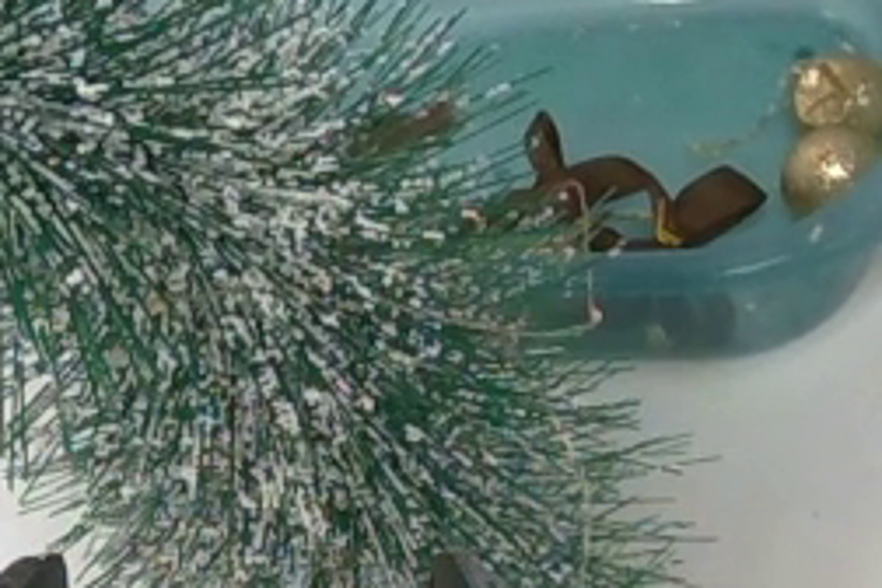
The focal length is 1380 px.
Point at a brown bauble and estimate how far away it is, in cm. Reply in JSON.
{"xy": [810, 162], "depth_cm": 50.7}
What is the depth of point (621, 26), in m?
0.626
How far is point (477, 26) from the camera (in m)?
0.661
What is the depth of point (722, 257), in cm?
43.8
